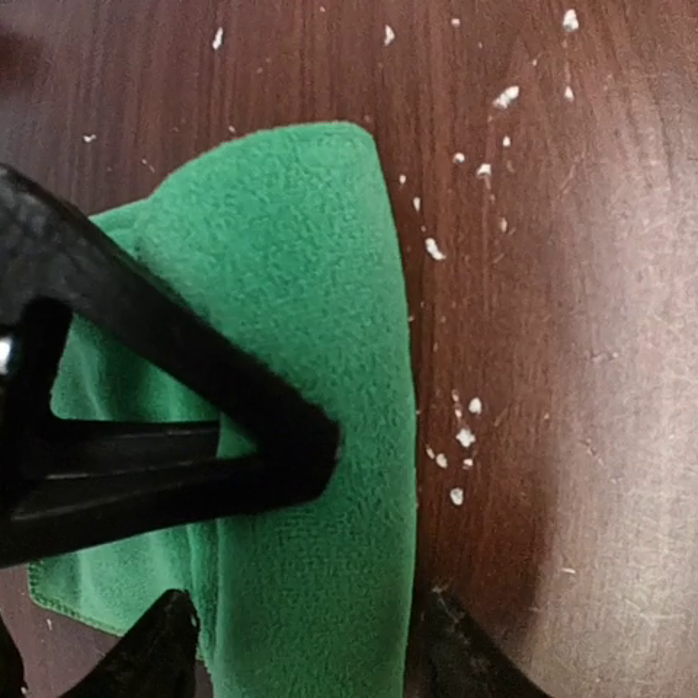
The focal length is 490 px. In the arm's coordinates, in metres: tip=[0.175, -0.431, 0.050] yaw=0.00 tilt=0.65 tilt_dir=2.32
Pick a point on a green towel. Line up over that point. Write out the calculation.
Green towel: at (269, 231)
Where the gripper would land: (313, 610)
Offset right in the image ≈ -0.005 m
Offset up in the image ≈ 0.078 m
Image right, in the arm's axes = (cos(yaw), sin(yaw)) = (cos(0.00), sin(0.00)) = (1.000, 0.000)
Image up, in the arm's axes = (-sin(yaw), cos(yaw)) = (0.000, 1.000)
Move = offset right × image right + offset up × image up = -0.005 × (1.000, 0.000) + 0.078 × (0.000, 1.000) = (-0.005, 0.078) m
Target = tip + move = (0.175, -0.431) + (-0.005, 0.078) = (0.170, -0.353) m
Length of the move = √((-0.005)² + 0.078²) = 0.078 m
Lined up to begin with (within 0.02 m)? 0.078 ≥ 0.02, so no
